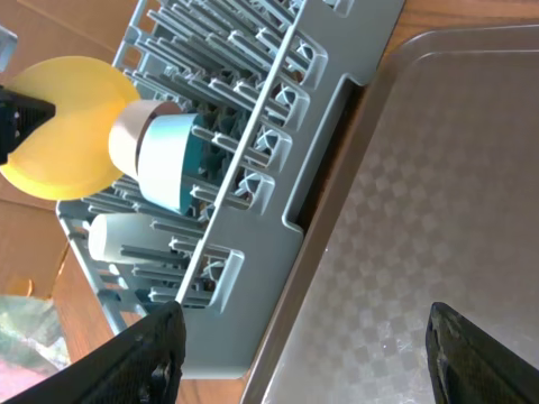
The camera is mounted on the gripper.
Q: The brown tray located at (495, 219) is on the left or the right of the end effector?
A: right
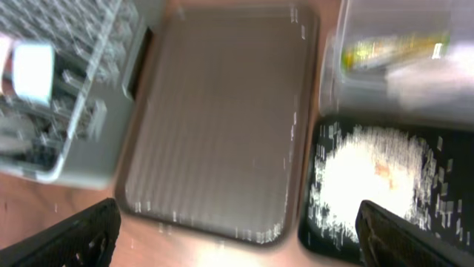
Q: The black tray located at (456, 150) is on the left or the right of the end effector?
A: right
